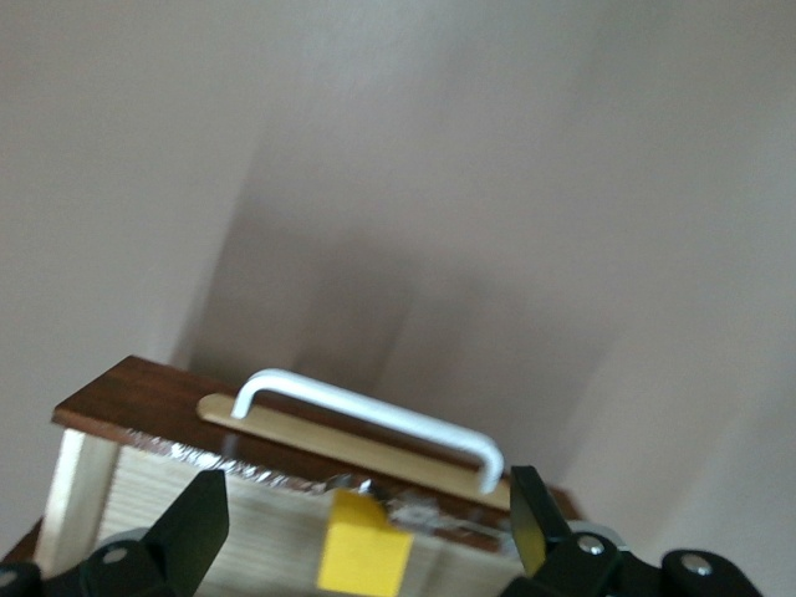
- jaw alignment to the yellow block seen at <366, 552>: left 0.009m and down 0.100m
- lateral gap from the fingertips to the white handle seen at <355, 404>: left 0.015m
- fingers to the yellow block seen at <366, 552> forward along the gripper's axis: 0.104m
- the white handle seen at <355, 404> along-axis offset from the jaw tips: 0.113m
